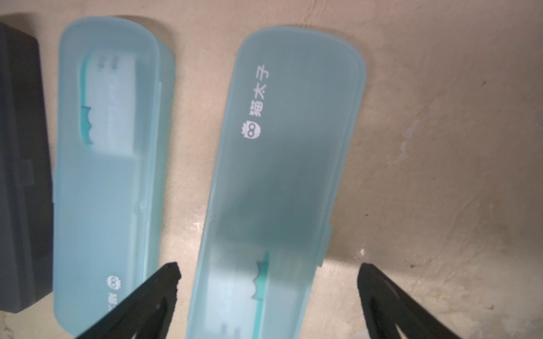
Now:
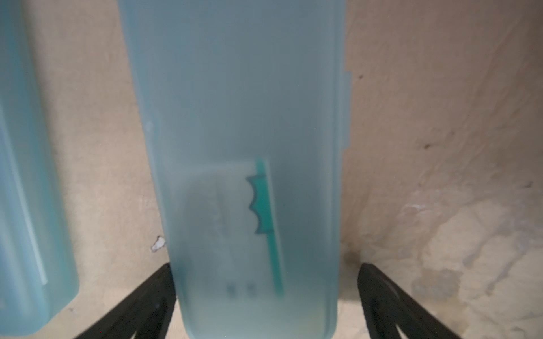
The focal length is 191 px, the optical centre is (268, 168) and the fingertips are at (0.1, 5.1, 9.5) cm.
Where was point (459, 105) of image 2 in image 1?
[434, 243]
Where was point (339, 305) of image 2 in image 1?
out of view
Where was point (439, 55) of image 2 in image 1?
[419, 210]
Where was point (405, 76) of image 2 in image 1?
[396, 219]
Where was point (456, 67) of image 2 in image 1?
[431, 219]
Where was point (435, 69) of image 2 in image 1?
[416, 218]
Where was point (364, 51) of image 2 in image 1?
[369, 201]
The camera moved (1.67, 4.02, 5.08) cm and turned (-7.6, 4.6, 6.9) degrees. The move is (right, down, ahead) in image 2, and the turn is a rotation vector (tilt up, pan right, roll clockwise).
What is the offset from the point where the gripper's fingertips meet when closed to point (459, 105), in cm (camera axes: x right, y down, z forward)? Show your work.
In image 1: (434, 243)
Lens distortion: small, but non-square pixels can throw off triangulation
Estimated depth ≈ 8.1 cm
Right of the camera ≈ 8.2 cm
Down from the camera ≈ -2.5 cm
Offset = (right, down, depth) - fingertips = (8.2, -2.5, 8.1) - (0.1, 5.1, 9.5) = (8.1, -7.6, -1.4) cm
Between the fingers? no
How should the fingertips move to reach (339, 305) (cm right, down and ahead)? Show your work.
In image 1: out of view, so can't triangulate
Estimated depth ≈ 10.7 cm
Right of the camera ≈ 4.0 cm
Down from the camera ≈ 7.2 cm
Offset = (right, down, depth) - fingertips = (4.0, 7.2, 10.7) - (0.1, 5.1, 9.5) = (3.9, 2.1, 1.2) cm
Between the fingers? no
